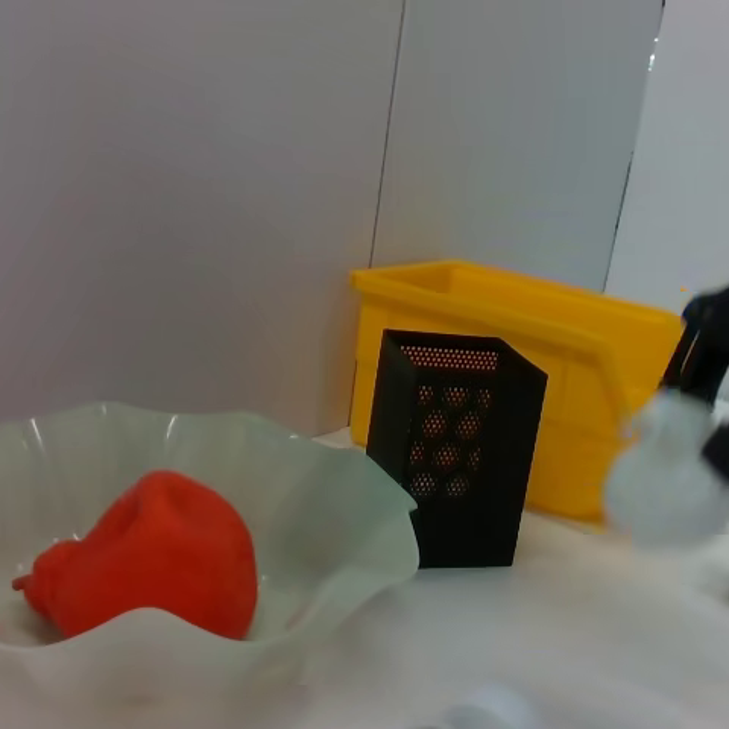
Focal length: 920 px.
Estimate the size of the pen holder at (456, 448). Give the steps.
Physical span ~ 13.2 cm
Edges: (433, 567), (468, 335)
Apparent span = sqrt((468 - 433)**2 + (567 - 335)**2) = 235 px
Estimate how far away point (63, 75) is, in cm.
41.8
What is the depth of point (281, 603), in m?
0.427
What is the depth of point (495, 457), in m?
0.476
